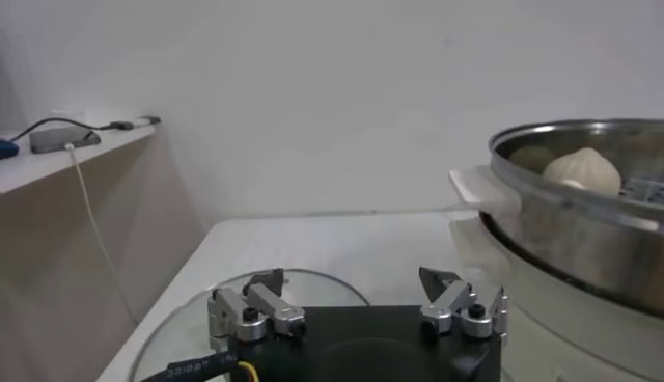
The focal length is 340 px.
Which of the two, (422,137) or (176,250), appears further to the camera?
(176,250)

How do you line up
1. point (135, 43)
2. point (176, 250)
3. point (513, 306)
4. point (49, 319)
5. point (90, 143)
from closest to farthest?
point (513, 306)
point (90, 143)
point (135, 43)
point (176, 250)
point (49, 319)

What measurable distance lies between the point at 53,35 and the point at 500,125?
837mm

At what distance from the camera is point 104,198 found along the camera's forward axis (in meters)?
0.722

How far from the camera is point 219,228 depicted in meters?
0.684

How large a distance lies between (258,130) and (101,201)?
38.7cm

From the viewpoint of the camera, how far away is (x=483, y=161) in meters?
0.665

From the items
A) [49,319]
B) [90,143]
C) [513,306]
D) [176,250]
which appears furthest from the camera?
[49,319]

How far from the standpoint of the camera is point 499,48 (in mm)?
588

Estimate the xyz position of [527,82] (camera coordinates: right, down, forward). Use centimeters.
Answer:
(34.5, -20.0, 60.7)

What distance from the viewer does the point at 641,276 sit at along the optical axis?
0.688 feet

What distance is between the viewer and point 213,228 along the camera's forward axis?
0.686m

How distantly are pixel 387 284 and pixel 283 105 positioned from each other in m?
0.374

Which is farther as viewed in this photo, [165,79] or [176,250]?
[176,250]

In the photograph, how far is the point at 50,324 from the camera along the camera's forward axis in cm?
85.4

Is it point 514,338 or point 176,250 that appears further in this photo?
point 176,250

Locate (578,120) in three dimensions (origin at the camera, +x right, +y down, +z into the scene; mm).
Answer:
(299, -90, 414)

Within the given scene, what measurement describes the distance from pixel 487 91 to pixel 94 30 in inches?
28.18

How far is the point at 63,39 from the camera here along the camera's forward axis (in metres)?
0.614

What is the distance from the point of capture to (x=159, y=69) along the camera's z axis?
625 millimetres

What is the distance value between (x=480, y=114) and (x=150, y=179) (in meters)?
0.668

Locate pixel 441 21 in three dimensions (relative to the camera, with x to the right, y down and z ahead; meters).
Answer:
(0.180, -0.293, 0.575)

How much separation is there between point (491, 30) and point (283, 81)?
0.371 meters
